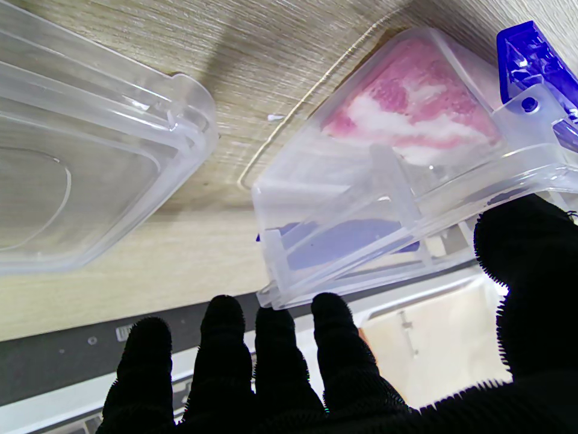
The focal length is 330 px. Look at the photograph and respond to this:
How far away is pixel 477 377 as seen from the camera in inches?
29.38

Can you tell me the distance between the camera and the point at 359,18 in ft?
0.342

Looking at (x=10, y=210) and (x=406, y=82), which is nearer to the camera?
(x=406, y=82)

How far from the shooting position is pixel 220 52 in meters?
0.102

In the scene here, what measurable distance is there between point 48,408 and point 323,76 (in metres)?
0.414

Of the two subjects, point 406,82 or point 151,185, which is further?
point 151,185

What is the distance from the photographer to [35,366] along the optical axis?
13.76 inches

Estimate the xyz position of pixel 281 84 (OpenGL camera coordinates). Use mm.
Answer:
(-3, 49, -122)

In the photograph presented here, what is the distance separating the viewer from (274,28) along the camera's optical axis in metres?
0.100

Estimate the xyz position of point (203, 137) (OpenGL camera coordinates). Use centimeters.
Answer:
(-3.5, 3.3, -13.7)

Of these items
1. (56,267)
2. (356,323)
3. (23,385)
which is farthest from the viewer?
(356,323)

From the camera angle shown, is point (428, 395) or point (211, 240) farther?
point (428, 395)

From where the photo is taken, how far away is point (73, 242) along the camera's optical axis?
190 mm

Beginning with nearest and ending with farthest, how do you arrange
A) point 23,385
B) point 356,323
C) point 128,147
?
point 128,147
point 23,385
point 356,323

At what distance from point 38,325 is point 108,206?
0.830ft

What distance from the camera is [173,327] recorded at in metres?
0.441

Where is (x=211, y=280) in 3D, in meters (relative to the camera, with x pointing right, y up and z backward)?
(-0.085, -0.070, -0.367)

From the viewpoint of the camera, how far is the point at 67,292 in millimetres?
266

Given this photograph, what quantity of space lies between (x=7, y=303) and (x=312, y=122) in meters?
0.266

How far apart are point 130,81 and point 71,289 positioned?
222 millimetres

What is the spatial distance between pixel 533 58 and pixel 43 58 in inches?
5.96

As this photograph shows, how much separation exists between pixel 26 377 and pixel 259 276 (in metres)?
0.259

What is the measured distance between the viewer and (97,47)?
0.090 metres
